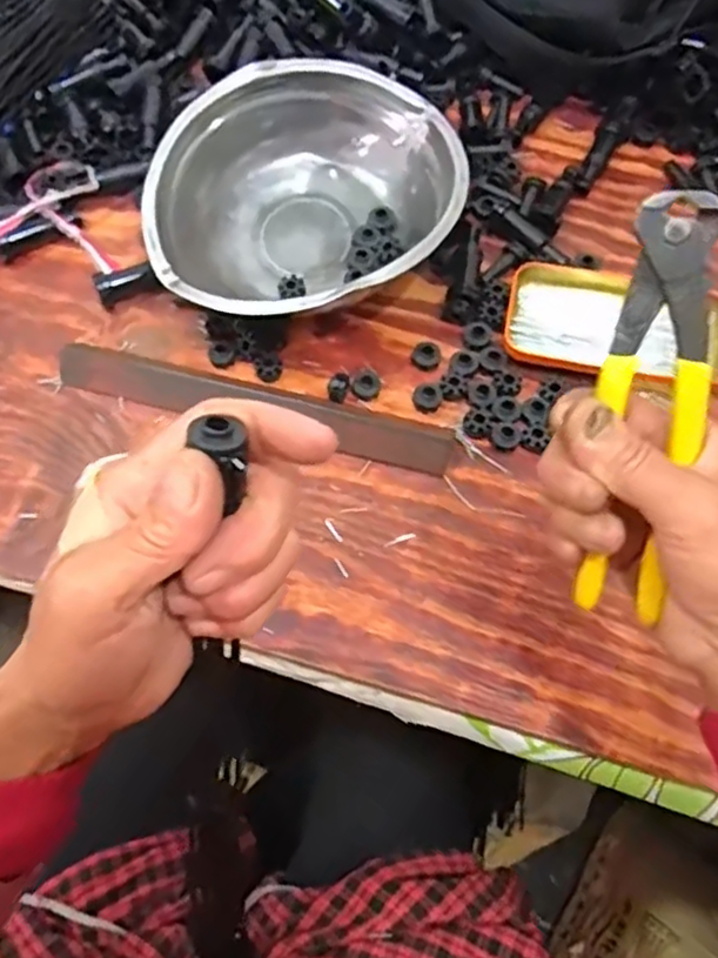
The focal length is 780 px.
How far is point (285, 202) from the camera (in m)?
0.483
